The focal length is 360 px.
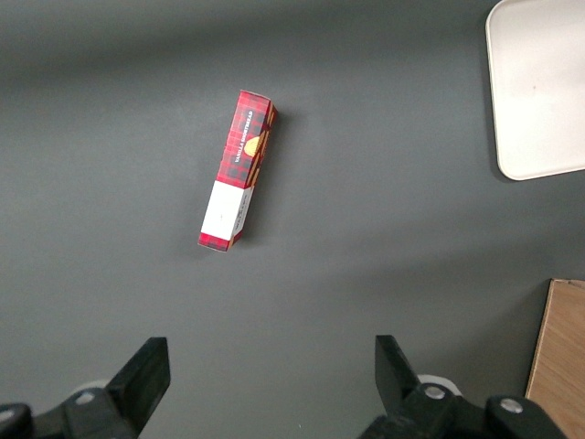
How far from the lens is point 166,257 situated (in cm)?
55.8

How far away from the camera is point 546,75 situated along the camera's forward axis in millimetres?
504

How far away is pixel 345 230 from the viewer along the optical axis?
545 mm

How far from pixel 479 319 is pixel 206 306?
437 mm

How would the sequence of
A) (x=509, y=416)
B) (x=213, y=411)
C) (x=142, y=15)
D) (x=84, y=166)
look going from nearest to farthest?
(x=509, y=416) → (x=142, y=15) → (x=84, y=166) → (x=213, y=411)

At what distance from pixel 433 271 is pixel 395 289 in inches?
2.58

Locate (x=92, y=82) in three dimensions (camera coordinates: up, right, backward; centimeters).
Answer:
(20.9, -29.9, -52.1)

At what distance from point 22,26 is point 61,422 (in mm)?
634

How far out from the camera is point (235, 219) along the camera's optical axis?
46.7 centimetres

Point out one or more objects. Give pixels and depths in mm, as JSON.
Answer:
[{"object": "tray", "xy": [540, 91], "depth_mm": 507}]

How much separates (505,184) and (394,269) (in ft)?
0.680

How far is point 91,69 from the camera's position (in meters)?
0.518

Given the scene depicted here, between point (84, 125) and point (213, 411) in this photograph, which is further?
point (213, 411)

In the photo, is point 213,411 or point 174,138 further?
point 213,411

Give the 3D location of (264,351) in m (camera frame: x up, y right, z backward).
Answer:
(-0.209, -0.050, -0.581)

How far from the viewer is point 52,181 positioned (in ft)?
1.785

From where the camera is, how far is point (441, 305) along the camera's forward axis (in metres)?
0.559

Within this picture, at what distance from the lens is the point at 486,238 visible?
540 millimetres
